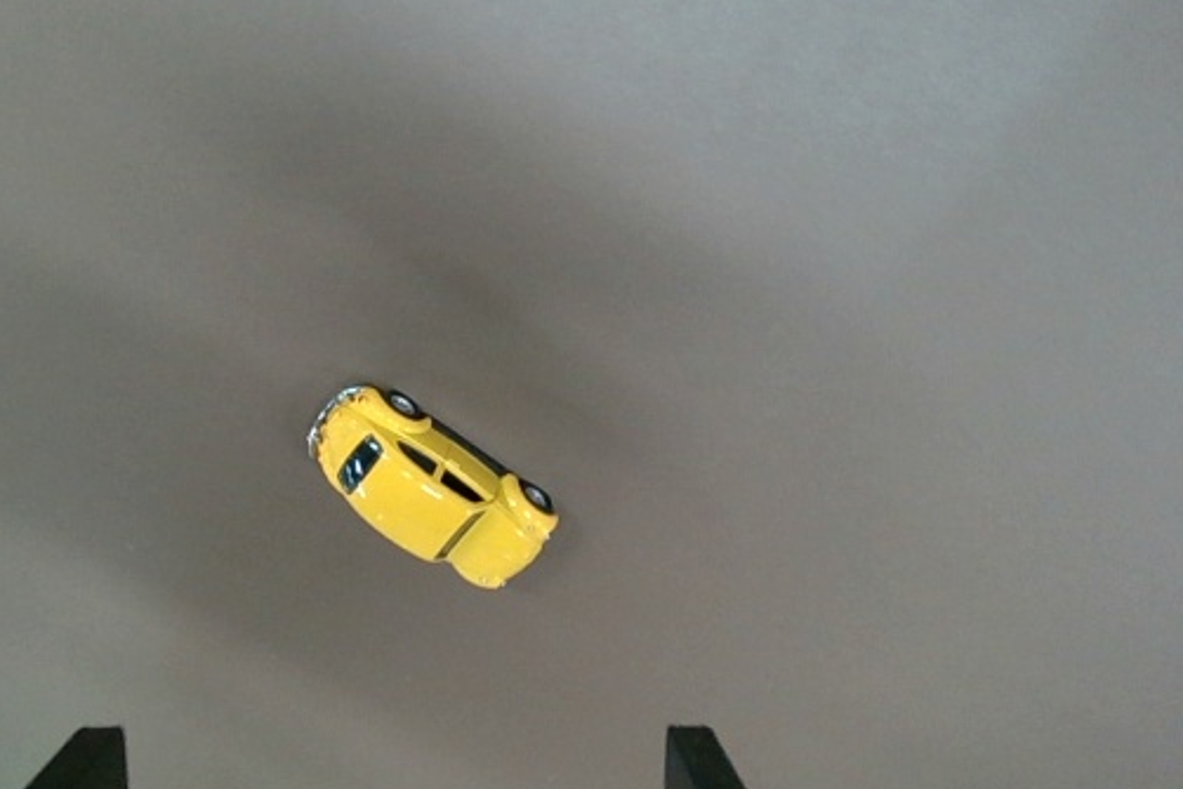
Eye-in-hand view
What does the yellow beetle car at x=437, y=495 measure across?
5.1 centimeters

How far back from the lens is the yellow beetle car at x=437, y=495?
36.1 centimeters

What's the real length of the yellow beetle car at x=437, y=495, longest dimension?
10.6 centimeters

